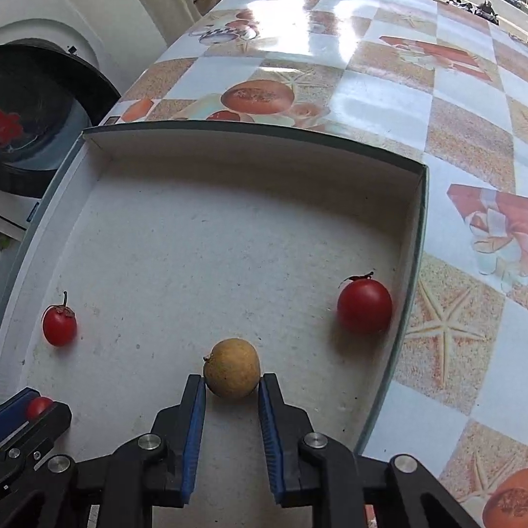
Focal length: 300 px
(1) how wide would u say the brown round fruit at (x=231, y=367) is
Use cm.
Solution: 2 cm
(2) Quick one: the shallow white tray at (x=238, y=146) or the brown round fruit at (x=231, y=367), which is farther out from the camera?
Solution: The shallow white tray
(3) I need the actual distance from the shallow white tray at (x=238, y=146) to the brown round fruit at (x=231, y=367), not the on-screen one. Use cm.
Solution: 11 cm
